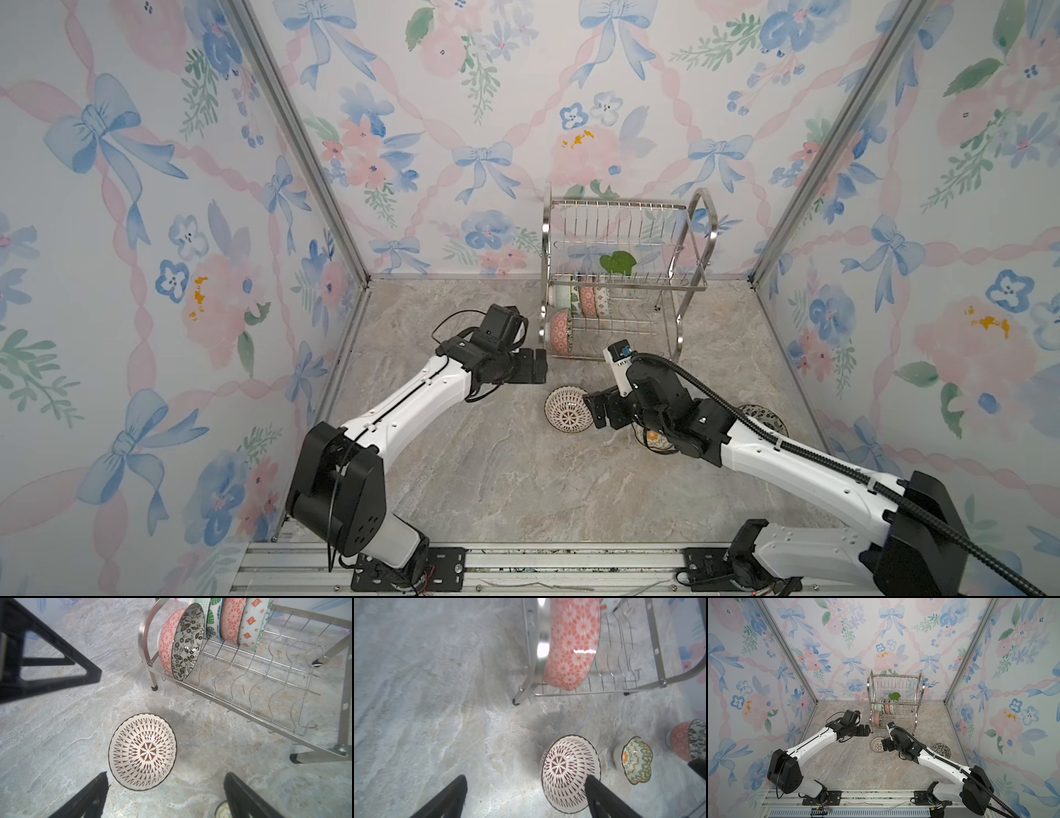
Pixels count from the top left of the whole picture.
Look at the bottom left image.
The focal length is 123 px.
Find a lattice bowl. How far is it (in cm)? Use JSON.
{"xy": [142, 751], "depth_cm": 24.6}
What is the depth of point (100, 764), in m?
0.256
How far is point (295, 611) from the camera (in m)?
0.250
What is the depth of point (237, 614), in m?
0.206
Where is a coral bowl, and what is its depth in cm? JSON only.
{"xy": [187, 641], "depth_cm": 26.3}
